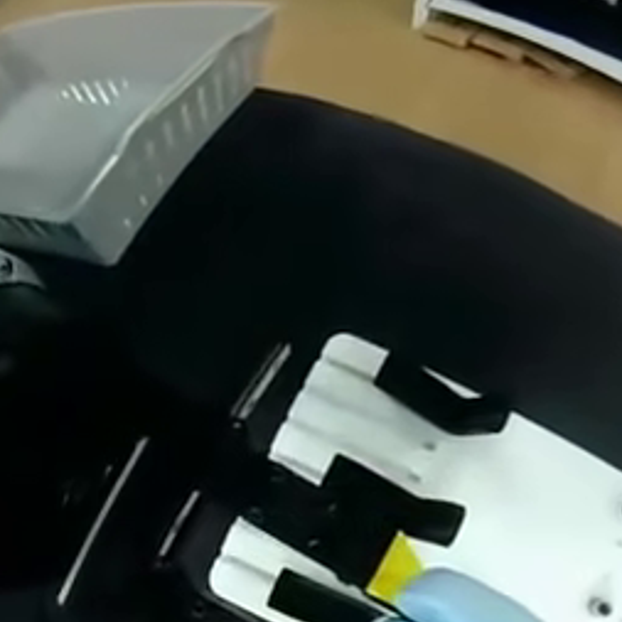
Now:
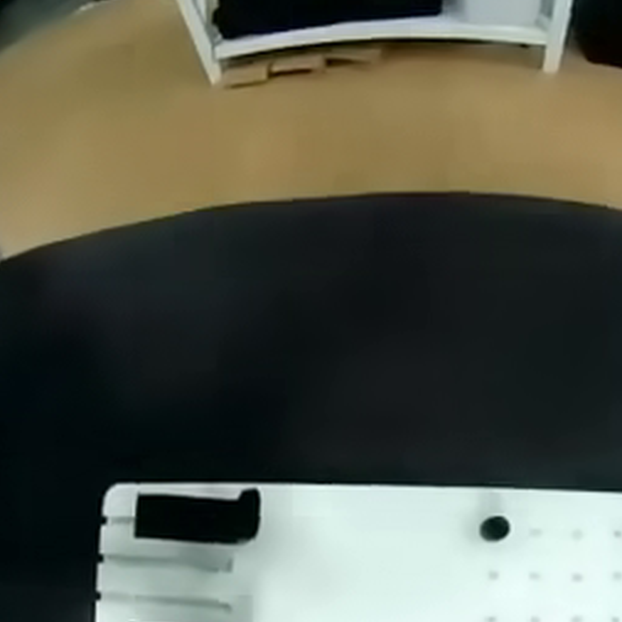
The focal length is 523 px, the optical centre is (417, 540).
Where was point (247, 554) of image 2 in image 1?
[452, 444]
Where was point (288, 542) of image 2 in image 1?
[491, 450]
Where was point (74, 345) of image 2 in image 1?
[334, 199]
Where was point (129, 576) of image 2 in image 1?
[327, 415]
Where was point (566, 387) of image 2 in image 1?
out of view
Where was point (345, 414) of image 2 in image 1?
[559, 379]
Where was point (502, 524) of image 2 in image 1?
out of view
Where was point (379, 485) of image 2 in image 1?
[567, 443]
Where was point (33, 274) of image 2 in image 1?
[299, 115]
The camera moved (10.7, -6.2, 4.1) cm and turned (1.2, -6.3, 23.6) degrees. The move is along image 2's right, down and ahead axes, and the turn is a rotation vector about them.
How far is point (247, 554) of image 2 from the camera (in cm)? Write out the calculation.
Same point in image 1: (452, 444)
Lens distortion: too large to triangulate
Depth by eye ≈ 23.5 cm
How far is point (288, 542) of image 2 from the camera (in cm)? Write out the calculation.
Same point in image 1: (491, 450)
Lens distortion: small
Without the rotation = (491, 450) rotated by (-1.2, 6.3, -23.6) degrees = (508, 425)
Disparity in x = 508 - 288 = 220 px
Pixels from centre = 508 - 417 = 91 px
Depth = (focal length · move right - pixels from centre · move ahead) / disparity = (523 · 10.7 - 91 · 4.1) / 220 = (5596.1 - 373.1) / 220 = 5223 / 220 = 23.7 cm
